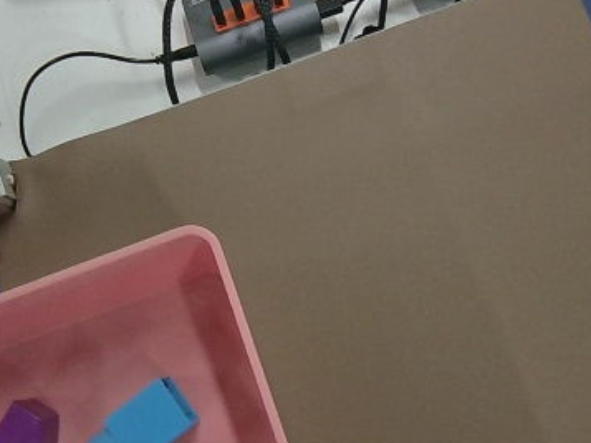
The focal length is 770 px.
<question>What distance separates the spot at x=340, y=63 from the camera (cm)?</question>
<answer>approximately 47.1 centimetres</answer>
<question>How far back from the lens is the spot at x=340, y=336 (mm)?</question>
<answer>approximately 445 millimetres</answer>
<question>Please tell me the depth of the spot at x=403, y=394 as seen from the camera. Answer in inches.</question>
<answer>approximately 17.3 inches</answer>
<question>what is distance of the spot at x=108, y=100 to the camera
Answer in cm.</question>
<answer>approximately 58.5 centimetres</answer>
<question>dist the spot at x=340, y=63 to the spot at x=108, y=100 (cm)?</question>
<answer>approximately 20.7 centimetres</answer>
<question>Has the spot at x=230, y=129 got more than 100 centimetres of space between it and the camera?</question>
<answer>no</answer>
